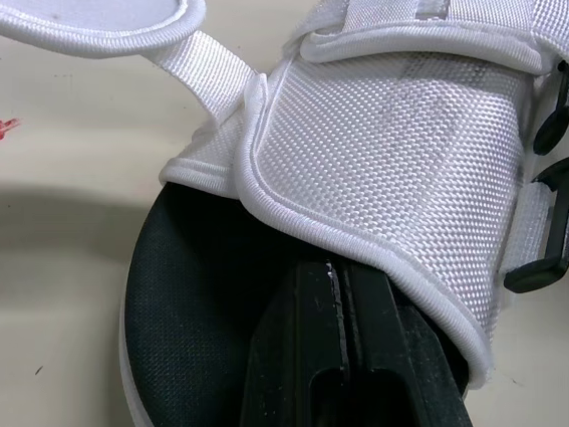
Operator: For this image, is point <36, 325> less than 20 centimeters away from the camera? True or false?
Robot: true
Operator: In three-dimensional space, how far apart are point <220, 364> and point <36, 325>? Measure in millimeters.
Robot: Looks like 48 millimeters.
